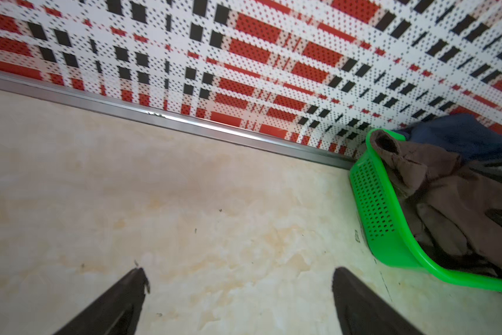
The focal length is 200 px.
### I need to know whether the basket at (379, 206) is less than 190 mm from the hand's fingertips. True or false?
False

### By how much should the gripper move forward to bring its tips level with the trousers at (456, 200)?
0.215 m

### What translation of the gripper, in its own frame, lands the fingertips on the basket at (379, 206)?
0.243 m to the right / 0.121 m down / 0.212 m forward

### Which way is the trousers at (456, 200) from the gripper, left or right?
Right

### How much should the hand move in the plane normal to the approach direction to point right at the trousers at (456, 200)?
0.375 m to the right / 0.112 m down

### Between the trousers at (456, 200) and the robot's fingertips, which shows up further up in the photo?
The trousers at (456, 200)

